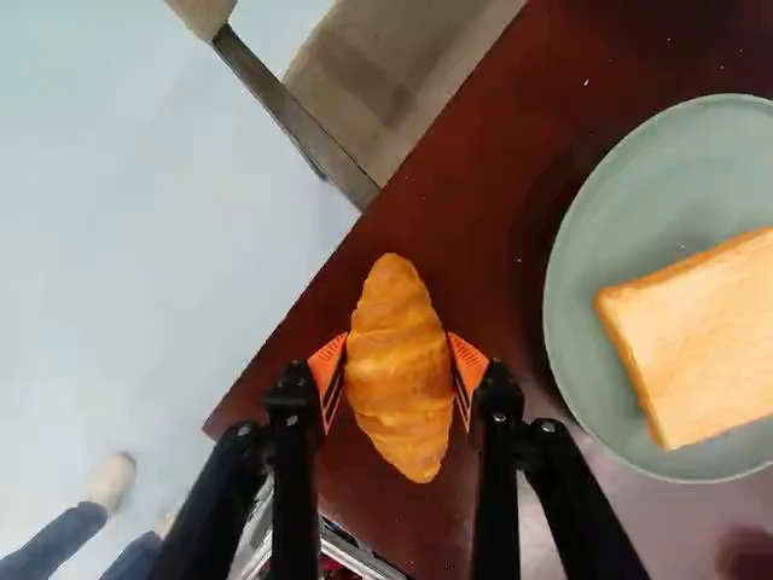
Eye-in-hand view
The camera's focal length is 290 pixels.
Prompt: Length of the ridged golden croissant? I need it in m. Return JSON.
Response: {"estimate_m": 0.129}

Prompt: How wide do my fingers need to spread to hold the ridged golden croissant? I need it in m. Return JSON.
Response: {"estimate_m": 0.059}

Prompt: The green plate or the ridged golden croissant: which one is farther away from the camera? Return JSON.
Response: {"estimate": "green plate"}

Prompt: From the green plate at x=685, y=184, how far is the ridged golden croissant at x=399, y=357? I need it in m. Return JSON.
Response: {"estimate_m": 0.219}

